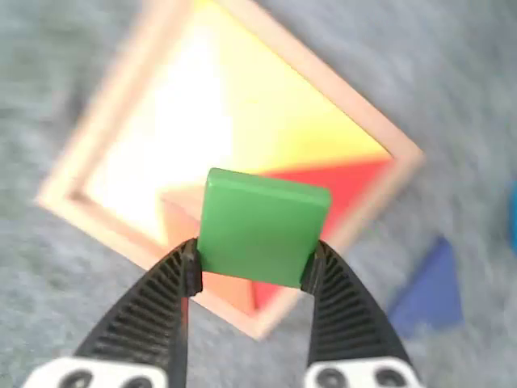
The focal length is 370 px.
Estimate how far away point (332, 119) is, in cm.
15.6
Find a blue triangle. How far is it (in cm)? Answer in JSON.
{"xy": [430, 302], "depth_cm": 18.5}
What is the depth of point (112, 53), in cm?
15.4
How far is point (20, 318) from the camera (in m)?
0.190
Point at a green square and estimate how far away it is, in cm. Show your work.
Location: (261, 221)
Edges: (202, 218), (317, 239)
Size in the image = √((317 - 202)² + (239 - 218)²) = 117 px
Physical size ≈ 3.7 cm
Distance = focal length · physical size / size in the image = 370 · 3.7 / 117 = 11.7 cm
